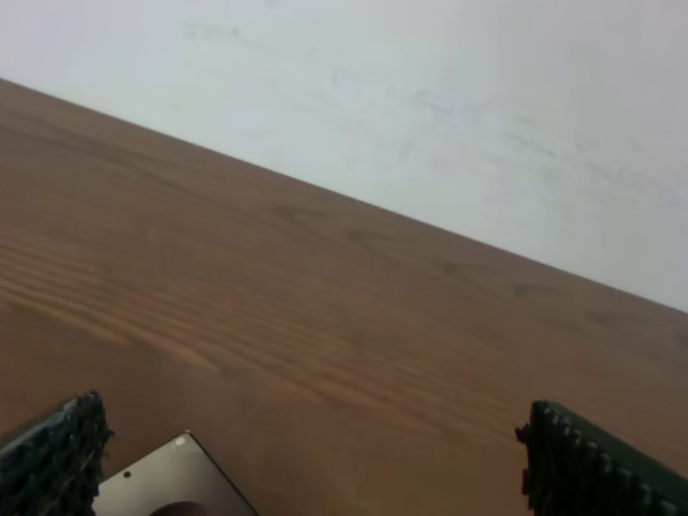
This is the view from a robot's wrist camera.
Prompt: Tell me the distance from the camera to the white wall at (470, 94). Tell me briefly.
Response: Estimated at 21.8 inches.

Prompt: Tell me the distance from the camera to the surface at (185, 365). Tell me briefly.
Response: Estimated at 11.9 inches.

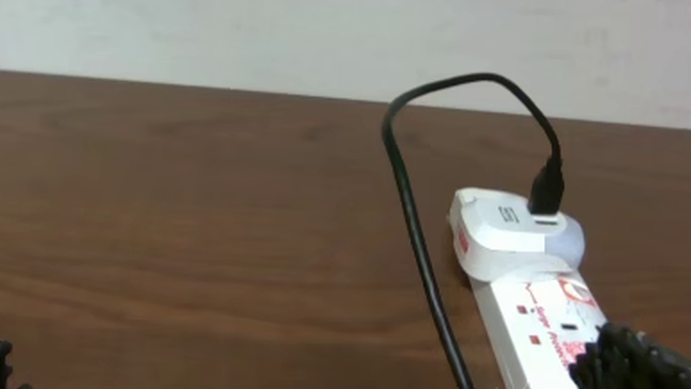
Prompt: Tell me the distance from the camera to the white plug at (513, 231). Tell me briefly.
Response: Estimated at 13.6 inches.

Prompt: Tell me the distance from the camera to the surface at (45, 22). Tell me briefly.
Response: Estimated at 21.9 inches.

